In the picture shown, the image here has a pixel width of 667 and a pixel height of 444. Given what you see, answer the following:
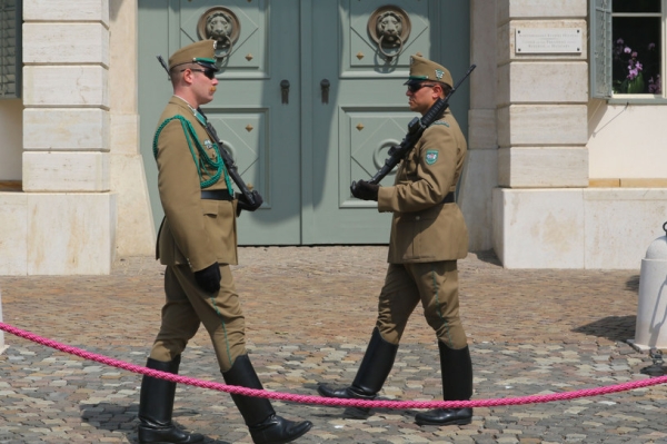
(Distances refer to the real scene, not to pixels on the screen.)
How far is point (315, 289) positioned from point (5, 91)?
13.8 ft

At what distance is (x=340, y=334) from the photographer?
42.5ft

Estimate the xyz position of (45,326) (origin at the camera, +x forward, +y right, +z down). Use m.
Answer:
(13.32, -1.98, 0.72)

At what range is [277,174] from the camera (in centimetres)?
1999

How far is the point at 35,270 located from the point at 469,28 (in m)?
5.29

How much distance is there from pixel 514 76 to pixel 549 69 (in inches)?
13.7

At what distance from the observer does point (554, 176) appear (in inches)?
733

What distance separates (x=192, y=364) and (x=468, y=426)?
2635mm

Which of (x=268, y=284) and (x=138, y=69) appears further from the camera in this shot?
(x=138, y=69)

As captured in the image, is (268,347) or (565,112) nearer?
(268,347)

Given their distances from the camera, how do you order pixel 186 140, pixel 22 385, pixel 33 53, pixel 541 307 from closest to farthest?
pixel 186 140, pixel 22 385, pixel 541 307, pixel 33 53

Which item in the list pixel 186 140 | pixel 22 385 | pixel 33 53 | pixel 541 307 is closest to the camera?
pixel 186 140

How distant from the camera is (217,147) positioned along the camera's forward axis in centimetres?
867

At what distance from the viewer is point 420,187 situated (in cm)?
922

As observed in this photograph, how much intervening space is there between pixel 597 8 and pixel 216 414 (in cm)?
1030

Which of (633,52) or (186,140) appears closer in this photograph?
(186,140)

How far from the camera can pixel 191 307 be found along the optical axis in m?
8.67

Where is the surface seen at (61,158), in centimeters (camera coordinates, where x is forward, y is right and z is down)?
(1813, -253, -59)

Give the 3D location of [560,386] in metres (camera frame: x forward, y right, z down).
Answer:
(10.37, 1.21, 0.88)

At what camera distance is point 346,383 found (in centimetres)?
1055

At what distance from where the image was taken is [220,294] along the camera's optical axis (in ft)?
27.4

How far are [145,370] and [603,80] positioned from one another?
1159 cm

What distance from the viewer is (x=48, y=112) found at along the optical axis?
18.2 metres
